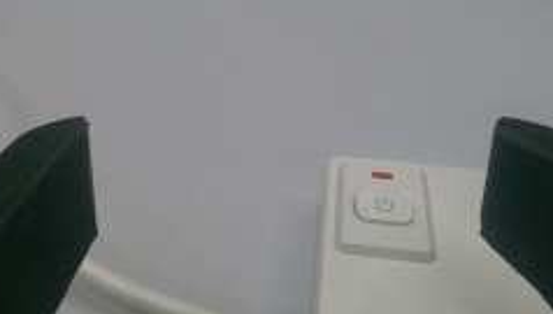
Point <217, 252>: less than 10 centimetres from camera? Write 1 for yes and 0 for no. Answer: 0
What distance separates the strip near <449, 296> from the camera, in cm? No need to be exact. Just the number. Answer: 15
Guess how far point <340, 224> is from the lens. Give it in cm. No need to be exact. Just the number. Answer: 16
Check if point <365, 80> is closer to camera than point <135, 217>. Write 1 for yes and 0 for no. Answer: 0
Roughly how far is point <507, 191> from the strip near <449, 296> in the actual scene, in cm? No need to be exact. Just the number. Answer: 6
I need to know: is point <547, 210> over 4 centimetres from the camera? Write 1 for yes and 0 for no. Answer: 1
How far do you reckon point <135, 217> is from point <365, 80>, in cm? No need to be exact. Just the number. Answer: 14
the depth at point <507, 191>, in cm? No need to be exact. Just the number. Answer: 9
